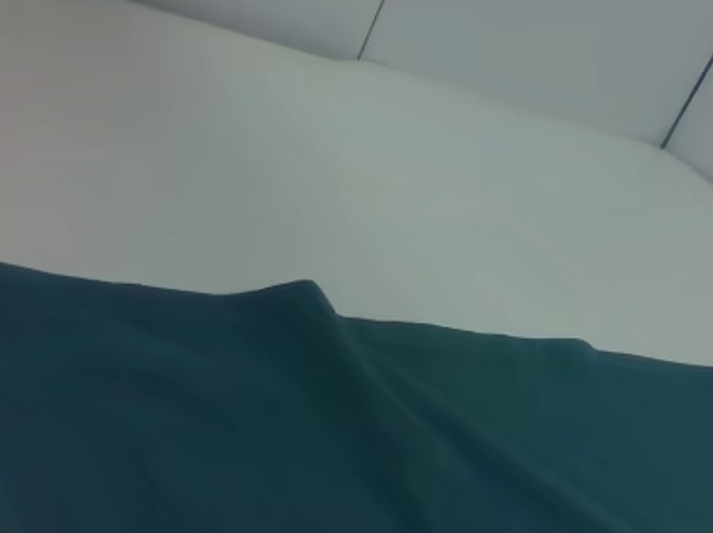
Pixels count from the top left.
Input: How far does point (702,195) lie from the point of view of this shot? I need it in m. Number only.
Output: 1.11
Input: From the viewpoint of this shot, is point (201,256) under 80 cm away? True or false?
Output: true
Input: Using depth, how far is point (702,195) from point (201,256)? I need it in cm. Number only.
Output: 68
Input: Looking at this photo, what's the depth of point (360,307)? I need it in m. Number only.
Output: 0.59
